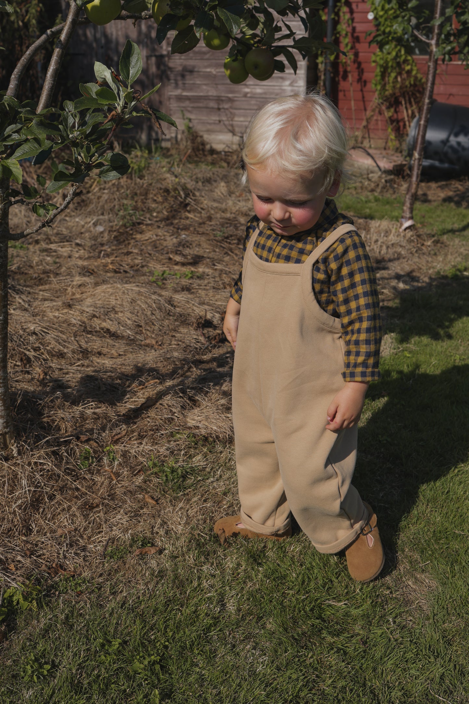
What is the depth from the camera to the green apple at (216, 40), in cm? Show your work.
Edge pixels: (203, 39), (230, 39)
Real size across the line of sight ≈ 9.5 cm
Size in the image = 230 - 203 = 27 px
Focal length ≈ 560 px
Distance = focal length · real size / size in the image = 560 · 9.5 / 27 = 197.0 cm
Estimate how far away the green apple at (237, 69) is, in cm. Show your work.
Edge pixels: (238, 57), (238, 83)
Real size across the line of sight ≈ 10.2 cm
Size in the image = 83 - 57 = 26 px
Distance = focal length · real size / size in the image = 560 · 10.2 / 26 = 219.7 cm
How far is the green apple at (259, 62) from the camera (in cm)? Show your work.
Edge pixels: (259, 47), (259, 80)
Real size across the line of sight ≈ 12.2 cm
Size in the image = 80 - 47 = 33 px
Distance = focal length · real size / size in the image = 560 · 12.2 / 33 = 207.0 cm
